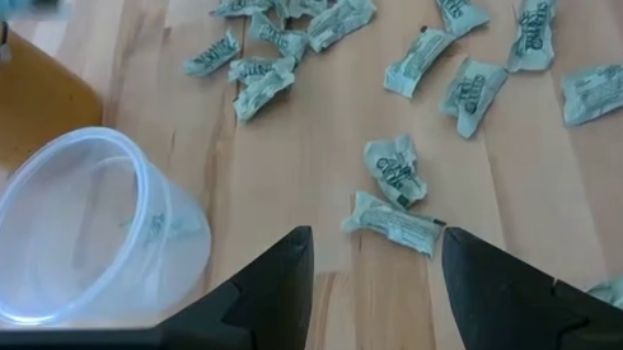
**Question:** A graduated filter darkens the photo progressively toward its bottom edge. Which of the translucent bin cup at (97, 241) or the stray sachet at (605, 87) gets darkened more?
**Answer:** The translucent bin cup

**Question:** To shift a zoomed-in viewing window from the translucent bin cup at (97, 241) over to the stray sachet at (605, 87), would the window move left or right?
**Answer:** Right

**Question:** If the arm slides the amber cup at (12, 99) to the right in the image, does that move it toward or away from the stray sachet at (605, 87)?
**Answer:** Toward

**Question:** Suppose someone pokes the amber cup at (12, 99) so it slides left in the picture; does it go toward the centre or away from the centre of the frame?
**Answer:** Away from the centre

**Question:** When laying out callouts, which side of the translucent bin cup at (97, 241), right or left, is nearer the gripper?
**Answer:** Right

